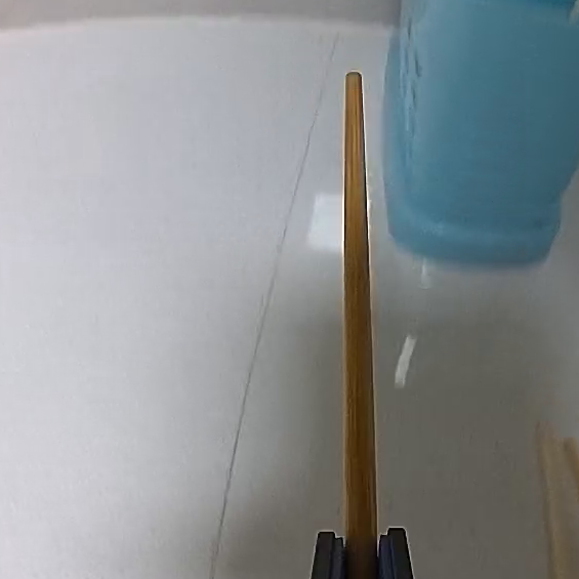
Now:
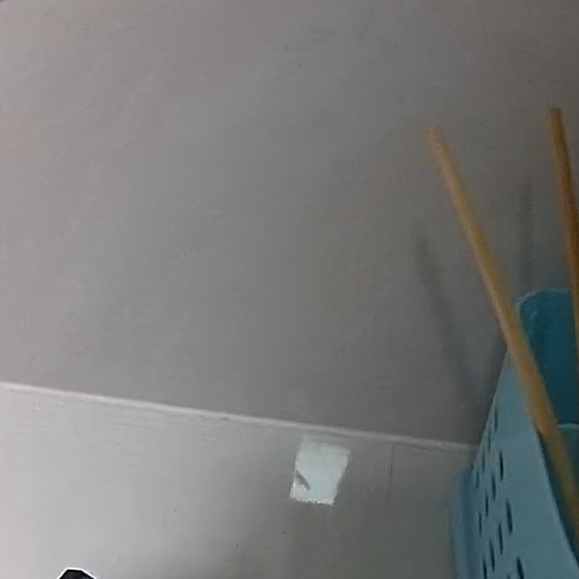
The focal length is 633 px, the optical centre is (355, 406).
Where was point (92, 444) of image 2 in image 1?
[67, 57]
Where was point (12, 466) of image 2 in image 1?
out of view
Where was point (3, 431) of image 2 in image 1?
out of view
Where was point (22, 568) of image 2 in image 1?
out of view
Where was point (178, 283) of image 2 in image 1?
out of view
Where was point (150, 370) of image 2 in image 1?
out of view
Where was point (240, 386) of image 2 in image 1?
out of view
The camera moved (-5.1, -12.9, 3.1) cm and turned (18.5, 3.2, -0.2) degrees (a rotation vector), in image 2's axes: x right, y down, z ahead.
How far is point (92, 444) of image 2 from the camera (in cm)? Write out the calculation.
Match in image 1: (67, 57)
Lens distortion: too large to triangulate
Depth ≈ 33.3 cm
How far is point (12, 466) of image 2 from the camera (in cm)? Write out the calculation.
Match in image 1: out of view, so can't triangulate
Depth ≈ 31.6 cm
